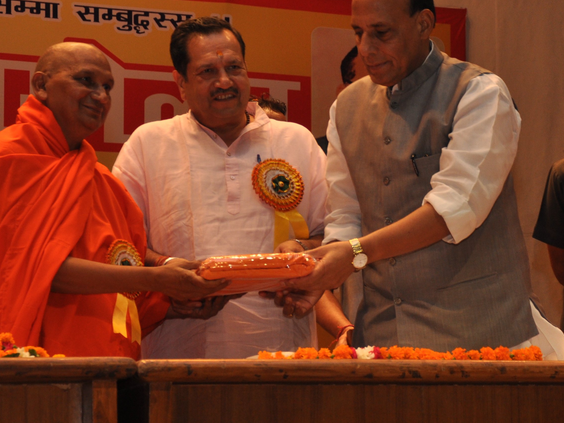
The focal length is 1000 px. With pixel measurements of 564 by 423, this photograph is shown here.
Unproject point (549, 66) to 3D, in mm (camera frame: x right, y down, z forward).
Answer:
(1510, -822, 5539)

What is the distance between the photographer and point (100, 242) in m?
2.87

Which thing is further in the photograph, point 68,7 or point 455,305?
point 68,7

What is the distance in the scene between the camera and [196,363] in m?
1.76

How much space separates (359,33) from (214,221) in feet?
2.49

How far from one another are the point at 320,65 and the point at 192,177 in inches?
80.0

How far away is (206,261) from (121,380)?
3.02 feet

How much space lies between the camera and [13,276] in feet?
9.01

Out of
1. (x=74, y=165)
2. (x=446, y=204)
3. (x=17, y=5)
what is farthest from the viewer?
(x=17, y=5)

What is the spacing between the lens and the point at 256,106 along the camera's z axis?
338 centimetres

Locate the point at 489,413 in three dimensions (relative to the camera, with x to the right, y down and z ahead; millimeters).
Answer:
(391, 382, 1876)

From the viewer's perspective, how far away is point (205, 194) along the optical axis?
123 inches

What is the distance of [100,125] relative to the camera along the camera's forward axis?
3.39 meters

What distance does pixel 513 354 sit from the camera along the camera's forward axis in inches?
85.4

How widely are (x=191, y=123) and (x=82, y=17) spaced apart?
1.79m

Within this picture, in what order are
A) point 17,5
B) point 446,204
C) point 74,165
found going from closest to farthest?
point 446,204 → point 74,165 → point 17,5

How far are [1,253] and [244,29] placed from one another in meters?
2.47

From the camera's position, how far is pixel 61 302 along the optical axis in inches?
112

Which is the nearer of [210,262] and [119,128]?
[210,262]

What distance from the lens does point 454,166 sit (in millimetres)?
2527

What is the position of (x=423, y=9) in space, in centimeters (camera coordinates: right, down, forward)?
(39, -56, 272)

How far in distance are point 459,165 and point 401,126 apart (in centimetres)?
24

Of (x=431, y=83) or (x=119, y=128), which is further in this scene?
(x=119, y=128)
